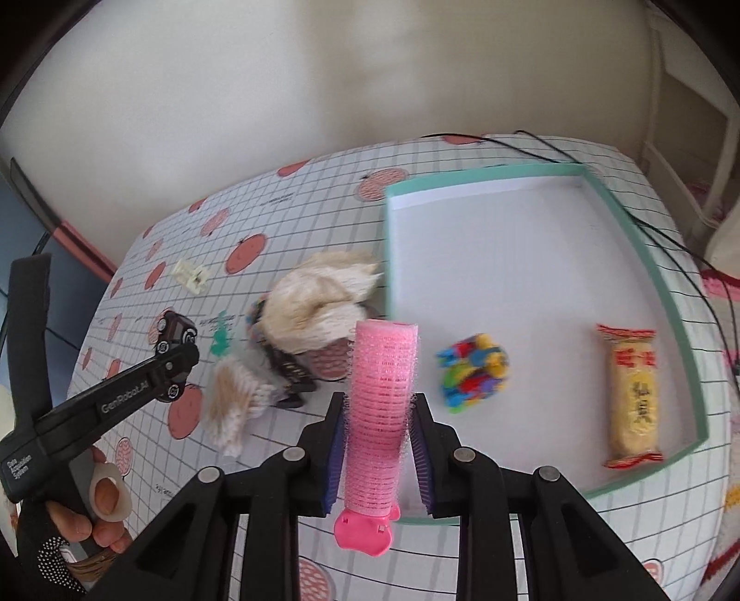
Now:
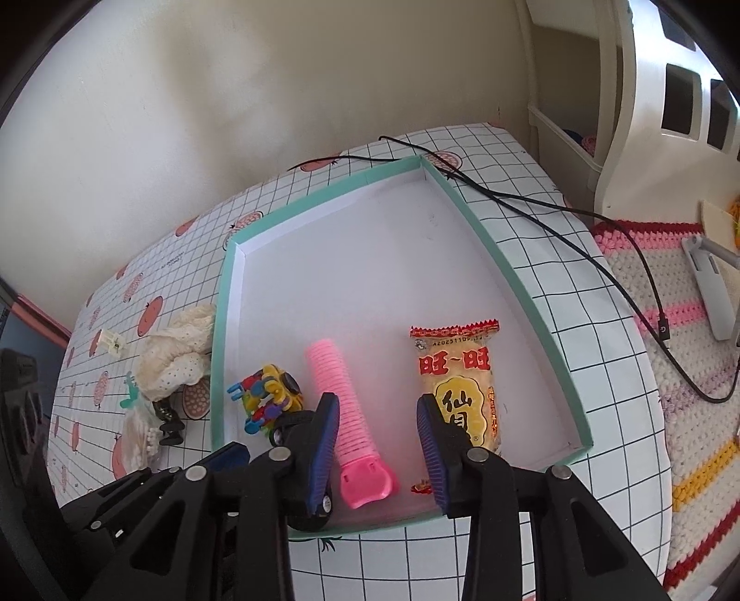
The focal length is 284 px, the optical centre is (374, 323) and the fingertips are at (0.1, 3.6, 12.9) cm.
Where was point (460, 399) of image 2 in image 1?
[644, 389]
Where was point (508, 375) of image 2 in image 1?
[657, 377]
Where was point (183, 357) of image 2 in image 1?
[345, 304]
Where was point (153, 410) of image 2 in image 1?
[267, 363]
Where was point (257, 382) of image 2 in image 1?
[476, 350]
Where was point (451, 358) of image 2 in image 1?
[636, 355]
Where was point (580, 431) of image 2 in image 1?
[699, 429]
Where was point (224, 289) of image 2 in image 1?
[390, 240]
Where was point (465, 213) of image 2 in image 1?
[629, 233]
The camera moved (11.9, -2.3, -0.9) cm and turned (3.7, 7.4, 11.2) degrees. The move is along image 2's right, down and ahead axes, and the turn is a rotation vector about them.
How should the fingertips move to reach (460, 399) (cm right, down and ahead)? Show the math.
Match in image 1: (644, 389)
Lens distortion: too large to triangulate
Estimated depth ≈ 14.2 cm
Right of the camera ≈ 4.6 cm
Down from the camera ≈ 4.0 cm
From the fingertips = (right, down, depth) - fingertips = (4.6, 4.0, 14.2) - (0.1, 3.6, 12.9) = (4.5, 0.4, 1.3) cm
Between the fingers? maybe
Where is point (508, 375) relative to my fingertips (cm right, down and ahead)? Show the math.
Match in image 1: (657, 377)
Lens distortion: too large to triangulate
Estimated depth ≈ 16.5 cm
Right of the camera ≈ 8.6 cm
Down from the camera ≈ 3.3 cm
From the fingertips = (right, down, depth) - fingertips = (8.6, 3.3, 16.5) - (0.1, 3.6, 12.9) = (8.5, -0.3, 3.6) cm
Between the fingers? no
